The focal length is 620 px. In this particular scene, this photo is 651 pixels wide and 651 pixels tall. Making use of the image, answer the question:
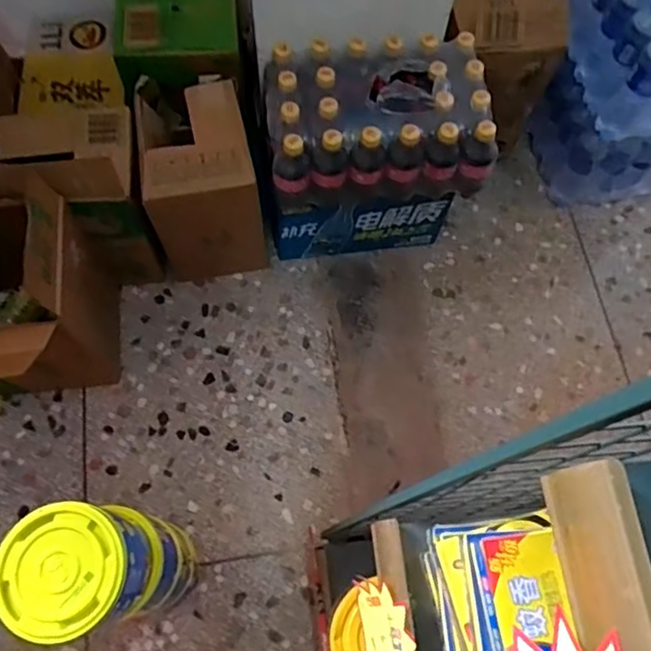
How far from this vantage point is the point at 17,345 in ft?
2.646

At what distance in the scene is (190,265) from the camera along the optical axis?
125.4 centimetres

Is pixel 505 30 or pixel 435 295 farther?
pixel 435 295

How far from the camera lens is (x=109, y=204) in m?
1.049

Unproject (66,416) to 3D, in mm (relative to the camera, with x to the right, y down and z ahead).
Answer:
(-485, 171, 1155)

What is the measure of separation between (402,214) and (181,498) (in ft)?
2.215

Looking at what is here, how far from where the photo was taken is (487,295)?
1.297 metres

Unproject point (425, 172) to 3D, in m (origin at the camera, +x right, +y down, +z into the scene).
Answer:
(0.167, -0.255, 1.025)

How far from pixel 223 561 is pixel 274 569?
0.089 meters

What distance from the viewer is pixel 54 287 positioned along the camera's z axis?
0.919 m

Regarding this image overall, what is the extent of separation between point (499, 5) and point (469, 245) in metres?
0.467

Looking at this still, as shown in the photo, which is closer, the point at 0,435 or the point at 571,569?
the point at 571,569

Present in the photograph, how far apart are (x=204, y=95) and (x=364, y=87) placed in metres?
0.277

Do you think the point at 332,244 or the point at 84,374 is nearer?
the point at 84,374

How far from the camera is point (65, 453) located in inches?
44.06

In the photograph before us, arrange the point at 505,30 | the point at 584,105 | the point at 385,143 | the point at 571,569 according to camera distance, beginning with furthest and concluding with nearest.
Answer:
the point at 584,105, the point at 505,30, the point at 385,143, the point at 571,569

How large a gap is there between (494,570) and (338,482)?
74.0 cm

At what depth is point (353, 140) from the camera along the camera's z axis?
3.225 ft

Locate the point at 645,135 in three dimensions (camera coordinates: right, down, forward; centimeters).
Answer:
(61.4, -36.3, 118.0)

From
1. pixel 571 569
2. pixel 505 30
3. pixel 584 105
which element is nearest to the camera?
pixel 571 569

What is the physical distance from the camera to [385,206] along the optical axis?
3.805 ft

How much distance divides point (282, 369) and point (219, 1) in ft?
2.273

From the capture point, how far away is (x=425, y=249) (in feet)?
4.346
